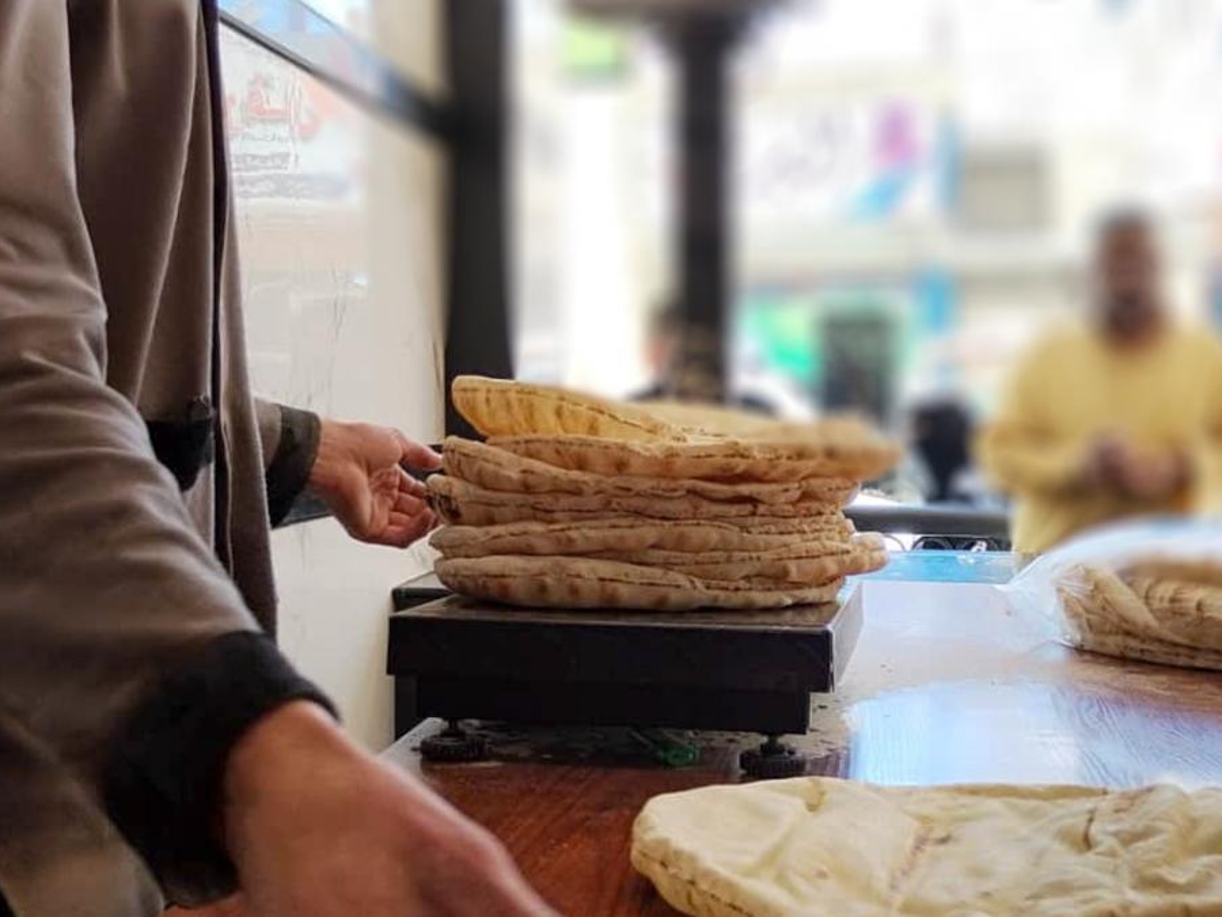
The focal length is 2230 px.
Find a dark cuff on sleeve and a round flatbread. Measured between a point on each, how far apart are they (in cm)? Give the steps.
Dark cuff on sleeve: pixel (193, 760), depth ≈ 93.3 cm
Round flatbread: pixel (634, 535), depth ≈ 137.2 cm
Difference across the image ≈ 21.0 cm
Depth difference = 137.2 - 93.3 = 43.9 cm
Distance = √(difference across the image² + depth difference²) = √(21.0² + 43.9²) = 48.7 cm
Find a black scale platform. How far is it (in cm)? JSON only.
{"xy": [617, 662], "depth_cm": 134.5}
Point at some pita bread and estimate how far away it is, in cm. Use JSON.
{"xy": [725, 561], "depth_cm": 138.1}
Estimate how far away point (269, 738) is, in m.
0.931
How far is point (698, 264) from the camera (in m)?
0.904
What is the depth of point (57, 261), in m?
1.031
